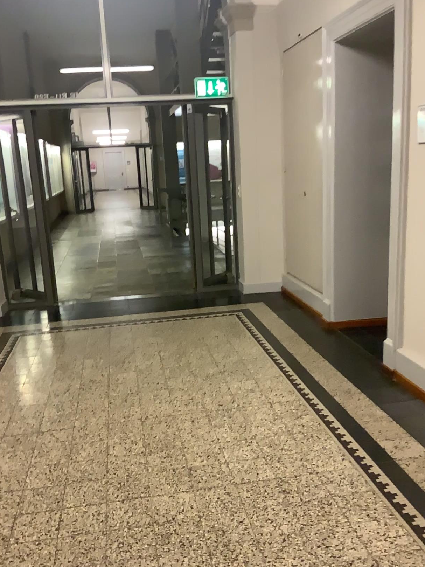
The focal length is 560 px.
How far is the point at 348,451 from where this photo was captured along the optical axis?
287 cm

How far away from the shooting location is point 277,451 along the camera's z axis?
2.91 metres

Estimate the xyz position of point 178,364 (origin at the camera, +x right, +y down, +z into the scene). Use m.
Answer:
(-0.26, 0.61, 4.21)

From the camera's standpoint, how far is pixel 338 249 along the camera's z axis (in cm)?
475

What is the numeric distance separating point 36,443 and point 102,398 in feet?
2.04

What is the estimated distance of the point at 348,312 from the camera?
16.1 feet

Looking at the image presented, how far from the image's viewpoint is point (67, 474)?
2759mm

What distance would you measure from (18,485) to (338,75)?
3689 mm

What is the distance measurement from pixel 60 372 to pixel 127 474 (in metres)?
1.59

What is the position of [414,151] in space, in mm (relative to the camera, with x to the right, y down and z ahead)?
(1179, -769, 3279)

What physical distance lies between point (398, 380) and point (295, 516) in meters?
1.58

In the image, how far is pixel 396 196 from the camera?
11.4 feet

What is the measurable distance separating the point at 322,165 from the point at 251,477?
286cm

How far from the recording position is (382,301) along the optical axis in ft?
16.3

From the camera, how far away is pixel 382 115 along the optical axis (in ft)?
15.3

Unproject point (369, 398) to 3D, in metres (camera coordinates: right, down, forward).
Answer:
(0.96, 0.71, 3.45)

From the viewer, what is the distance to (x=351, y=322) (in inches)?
193

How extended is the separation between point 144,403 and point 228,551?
1.48 m
